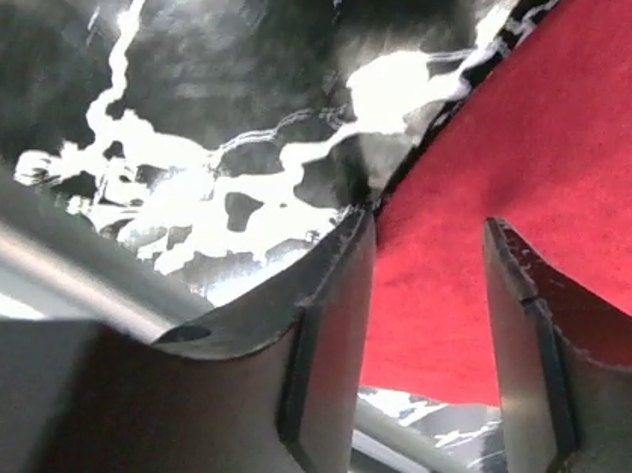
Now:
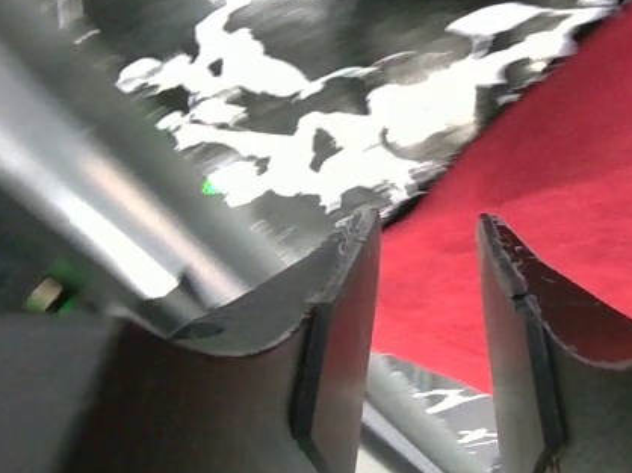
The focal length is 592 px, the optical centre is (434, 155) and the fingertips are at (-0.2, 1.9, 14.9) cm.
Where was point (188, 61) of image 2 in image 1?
[83, 148]
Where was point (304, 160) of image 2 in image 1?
[223, 224]
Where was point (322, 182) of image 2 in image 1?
[249, 240]
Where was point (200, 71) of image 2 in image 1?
[99, 157]
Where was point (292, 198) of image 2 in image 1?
[223, 258]
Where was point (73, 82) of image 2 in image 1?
out of view
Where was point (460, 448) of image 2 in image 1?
[438, 450]
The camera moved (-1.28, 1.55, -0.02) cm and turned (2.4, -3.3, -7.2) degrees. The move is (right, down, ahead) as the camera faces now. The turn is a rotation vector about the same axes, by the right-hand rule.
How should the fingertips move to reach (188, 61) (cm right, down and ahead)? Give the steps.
In image 1: (83, 148)
Lens distortion: small
Corrected for the turn = (83, 148) rotated by (-2.4, 3.3, 7.2) degrees = (130, 132)
Parallax in y = 132 - 61 = 71 px
Pixels from centre = 132 - 155 = -23 px
Depth = (focal length * move down - pixels from centre * move ahead) / parallax = (592 * 1.55 - (-23) * (-0.02)) / 71 = (917.6 - 0.46) / 71 = 917.14 / 71 = 12.9 cm
Right of the camera = (x - centre x) * depth / focal length = (188 - 434) * 12.9 / 592 = -5.4 cm
Down from the camera = (y - centre y) * depth / focal length = (61 - 155) * 12.9 / 592 = -2.0 cm
From the fingertips = (right, down, depth) - fingertips = (-5.4, -2.0, 12.9) - (-0.2, 1.9, 14.9) = (-5.2, -3.9, -2.0) cm
Would closing now pinch that exact spot? no
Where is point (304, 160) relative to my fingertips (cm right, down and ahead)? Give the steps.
In image 1: (223, 224)
Lens distortion: small
Corrected for the turn = (223, 224) rotated by (-2.4, 3.3, 7.2) degrees = (251, 223)
Parallax in y = 223 - 160 = 63 px
Pixels from centre = 223 - 155 = 68 px
Depth = (focal length * move down - pixels from centre * move ahead) / parallax = (592 * 1.55 - 68 * (-0.02)) / 63 = (917.6 - (-1.36)) / 63 = 918.96 / 63 = 14.6 cm
Right of the camera = (x - centre x) * depth / focal length = (304 - 434) * 14.6 / 592 = -3.2 cm
Down from the camera = (y - centre y) * depth / focal length = (160 - 155) * 14.6 / 592 = 0.1 cm
From the fingertips = (right, down, depth) - fingertips = (-3.2, 0.1, 14.6) - (-0.2, 1.9, 14.9) = (-3.0, -1.8, -0.3) cm
Would closing now pinch that exact spot? maybe
